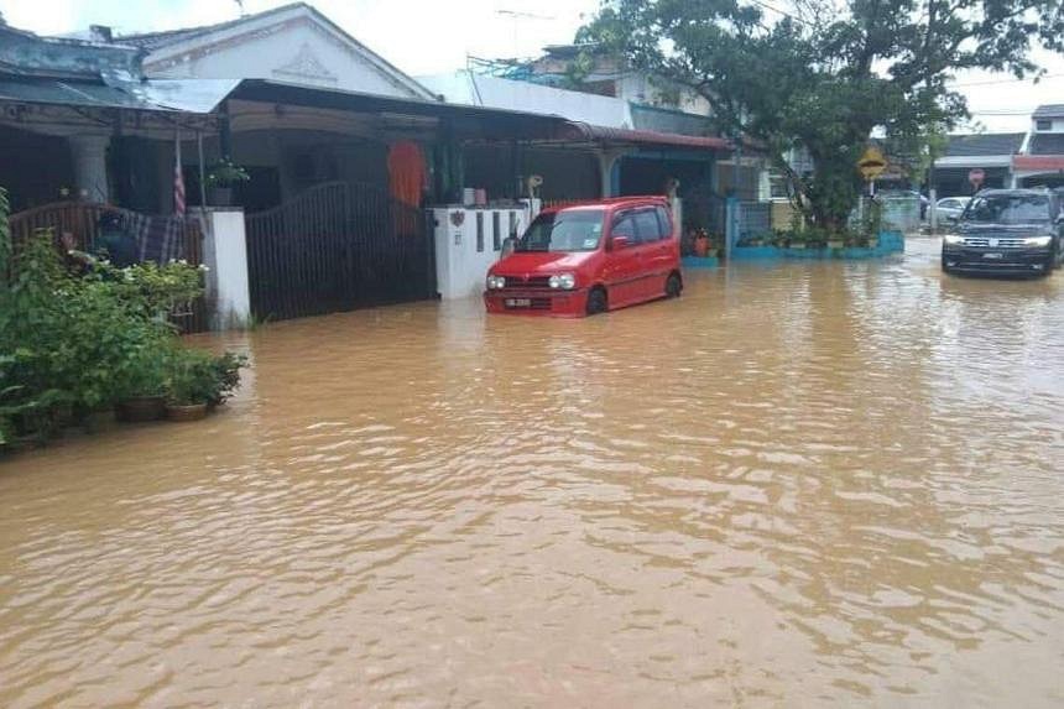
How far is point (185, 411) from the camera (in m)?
7.949
